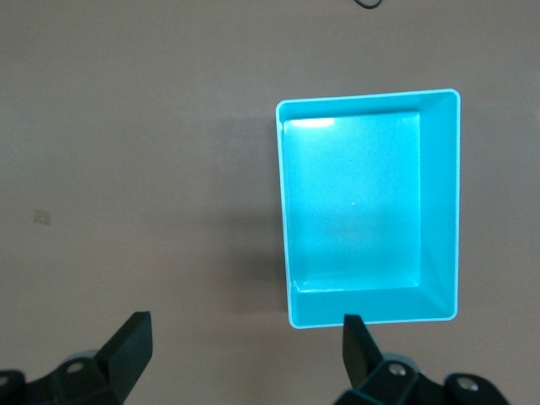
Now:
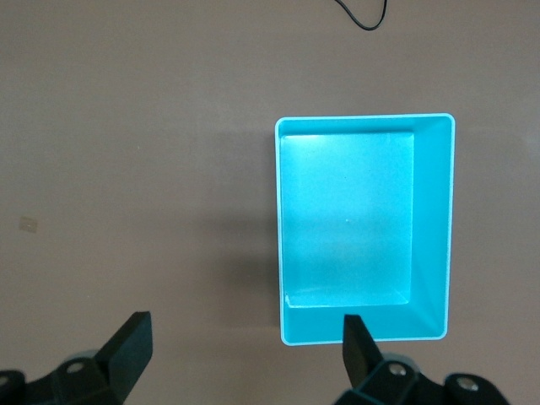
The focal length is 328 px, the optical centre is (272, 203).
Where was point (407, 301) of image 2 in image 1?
[417, 284]
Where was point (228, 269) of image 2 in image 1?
[235, 256]
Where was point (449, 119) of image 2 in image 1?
[454, 95]
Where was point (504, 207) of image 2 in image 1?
[516, 185]
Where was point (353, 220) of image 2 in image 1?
[360, 203]
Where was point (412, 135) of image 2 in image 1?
[417, 114]
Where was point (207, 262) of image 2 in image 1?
[215, 250]
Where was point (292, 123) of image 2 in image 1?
[293, 106]
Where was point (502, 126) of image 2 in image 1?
[512, 102]
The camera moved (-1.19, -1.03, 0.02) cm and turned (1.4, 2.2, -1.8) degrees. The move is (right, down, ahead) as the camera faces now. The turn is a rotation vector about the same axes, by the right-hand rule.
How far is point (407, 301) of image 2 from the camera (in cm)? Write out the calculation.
In image 1: (417, 284)
Lens distortion: small
Without the rotation = (417, 284) rotated by (-1.4, -2.2, 1.8) degrees = (400, 295)
Parallax in x = 400 - 407 = -7 px, too small to triangulate
Estimated depth ≈ 56.5 cm
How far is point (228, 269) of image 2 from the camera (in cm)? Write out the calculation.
In image 1: (235, 256)
Lens distortion: small
Without the rotation = (235, 256) rotated by (-1.4, -2.2, 1.8) degrees = (220, 263)
Parallax in x = 220 - 228 = -8 px, too small to triangulate
Estimated depth ≈ 55.6 cm
